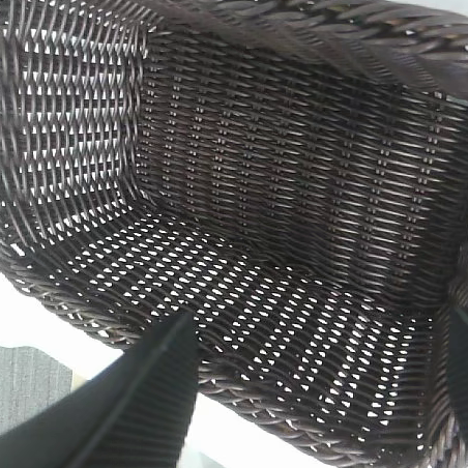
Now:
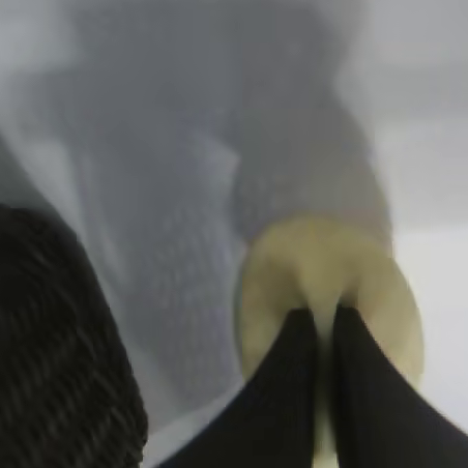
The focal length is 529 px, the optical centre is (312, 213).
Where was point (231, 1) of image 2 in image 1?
out of view
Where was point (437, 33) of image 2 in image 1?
out of view
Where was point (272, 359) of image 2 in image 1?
on the gripper
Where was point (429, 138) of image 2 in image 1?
out of view
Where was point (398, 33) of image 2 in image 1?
out of view
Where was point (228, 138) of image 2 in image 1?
out of view
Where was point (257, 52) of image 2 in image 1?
out of view
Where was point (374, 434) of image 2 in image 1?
on the gripper
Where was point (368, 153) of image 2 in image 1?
out of view
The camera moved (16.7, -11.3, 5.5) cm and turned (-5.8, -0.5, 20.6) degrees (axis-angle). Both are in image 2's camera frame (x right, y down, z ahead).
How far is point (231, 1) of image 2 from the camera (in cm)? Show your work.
Match in image 1: out of view, so can't triangulate
Estimated depth ≈ 15.4 cm
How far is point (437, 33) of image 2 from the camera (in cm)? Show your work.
Match in image 1: out of view, so can't triangulate
Estimated depth ≈ 14.2 cm
